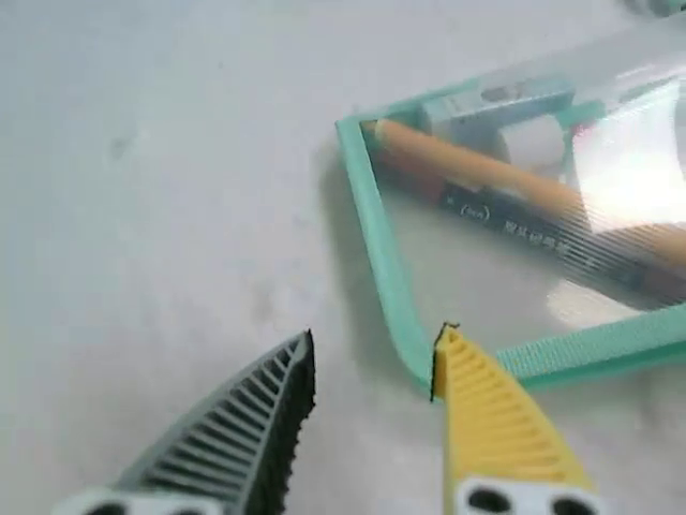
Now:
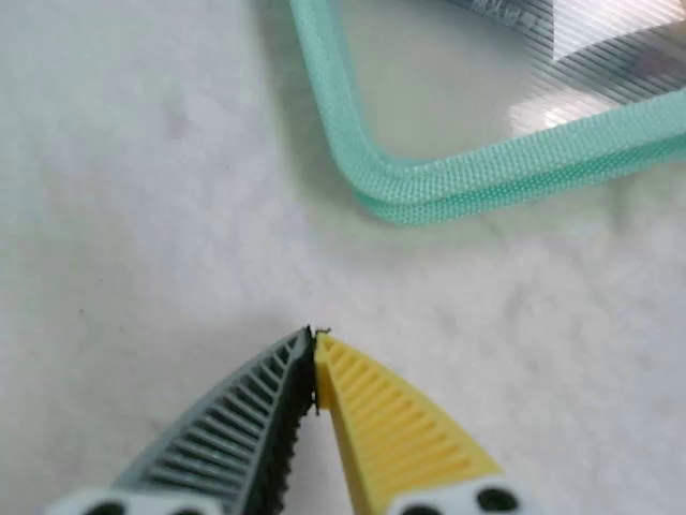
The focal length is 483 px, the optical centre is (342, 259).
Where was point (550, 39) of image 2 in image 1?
[569, 257]
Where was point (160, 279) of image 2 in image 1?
hidden
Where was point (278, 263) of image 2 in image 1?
[340, 439]
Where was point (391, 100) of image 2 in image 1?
[440, 301]
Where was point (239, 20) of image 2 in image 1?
[318, 235]
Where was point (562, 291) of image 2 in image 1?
[604, 482]
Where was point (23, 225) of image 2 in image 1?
[127, 393]
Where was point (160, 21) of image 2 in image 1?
[257, 234]
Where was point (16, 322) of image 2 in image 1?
[107, 482]
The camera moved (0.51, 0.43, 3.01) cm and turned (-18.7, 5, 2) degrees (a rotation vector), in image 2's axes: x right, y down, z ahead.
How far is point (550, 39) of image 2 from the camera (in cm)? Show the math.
In image 1: (569, 257)
Lens distortion: small
With the camera's turn undone = (569, 257) rotated by (18.7, -5, -2) degrees = (528, 89)
Parallax in y = 89 - 39 = 50 px
Pixels from centre = 89 - 259 = -170 px
Depth = (focal length * move down - pixels from centre * move ahead) / parallax = (483 * 0.43 - (-170) * 3.01) / 50 = (207.69 - (-511.7)) / 50 = 719.39 / 50 = 14.4 cm
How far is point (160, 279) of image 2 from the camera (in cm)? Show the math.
In image 1: hidden, so can't triangulate
Depth by eye: about 15.4 cm
